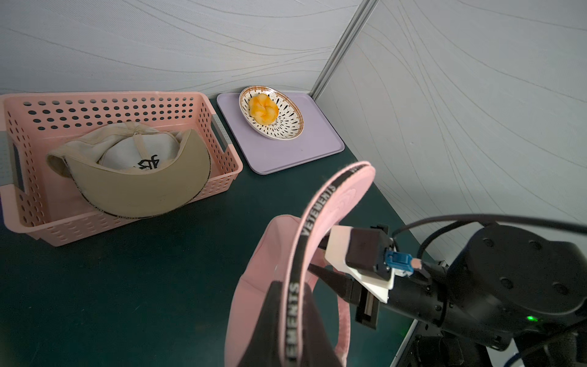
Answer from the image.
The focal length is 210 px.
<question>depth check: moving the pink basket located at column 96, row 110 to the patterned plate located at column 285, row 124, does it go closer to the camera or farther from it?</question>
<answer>farther</answer>
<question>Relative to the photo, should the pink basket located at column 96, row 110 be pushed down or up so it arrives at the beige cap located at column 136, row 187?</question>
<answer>down</answer>
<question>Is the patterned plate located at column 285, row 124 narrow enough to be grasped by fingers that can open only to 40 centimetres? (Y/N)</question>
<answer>Y</answer>
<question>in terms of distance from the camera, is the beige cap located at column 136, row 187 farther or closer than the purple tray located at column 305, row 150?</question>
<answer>closer</answer>
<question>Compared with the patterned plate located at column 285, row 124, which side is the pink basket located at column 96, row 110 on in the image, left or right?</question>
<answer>left</answer>
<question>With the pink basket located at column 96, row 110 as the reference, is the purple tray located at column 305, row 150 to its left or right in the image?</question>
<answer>right</answer>
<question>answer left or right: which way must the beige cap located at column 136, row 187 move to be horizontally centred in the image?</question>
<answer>right</answer>
